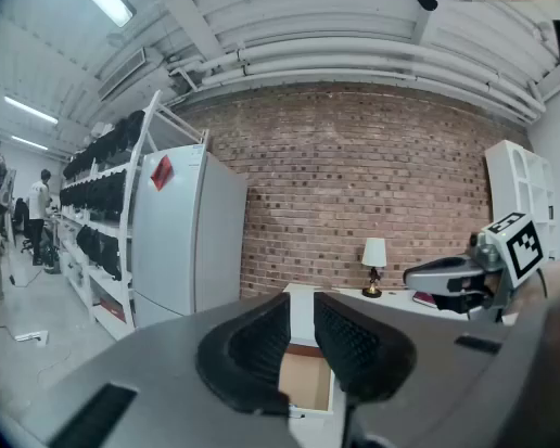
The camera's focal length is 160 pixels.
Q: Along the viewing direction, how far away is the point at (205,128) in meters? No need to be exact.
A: 1.51 metres
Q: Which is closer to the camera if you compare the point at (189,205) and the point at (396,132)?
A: the point at (189,205)
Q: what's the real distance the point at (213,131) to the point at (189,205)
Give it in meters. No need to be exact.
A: 1.16 metres
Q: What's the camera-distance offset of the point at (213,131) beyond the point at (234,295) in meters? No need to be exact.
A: 0.30 metres
